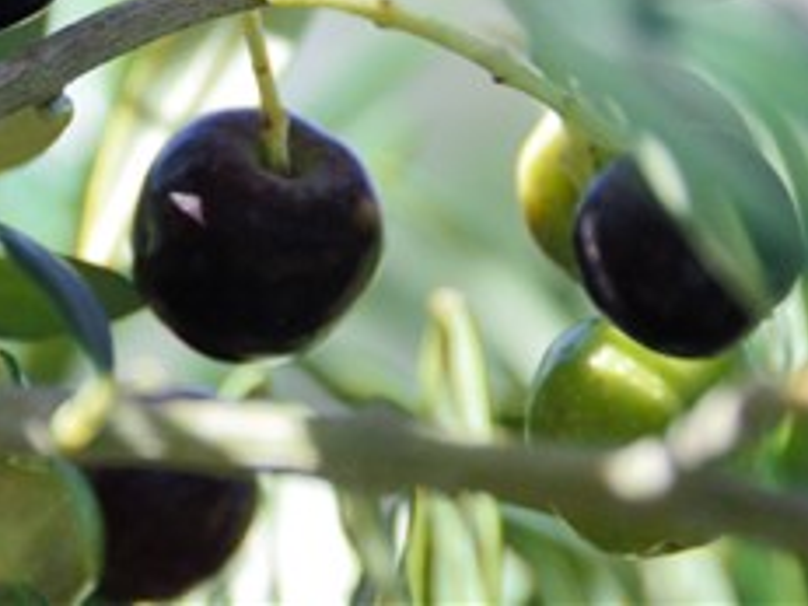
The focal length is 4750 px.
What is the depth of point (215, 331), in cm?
37.8
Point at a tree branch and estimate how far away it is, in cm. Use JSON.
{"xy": [33, 89], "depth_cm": 34.2}
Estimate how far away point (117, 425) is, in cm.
26.8
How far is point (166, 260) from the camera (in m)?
0.38
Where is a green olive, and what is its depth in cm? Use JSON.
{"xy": [613, 415], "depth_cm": 38.7}
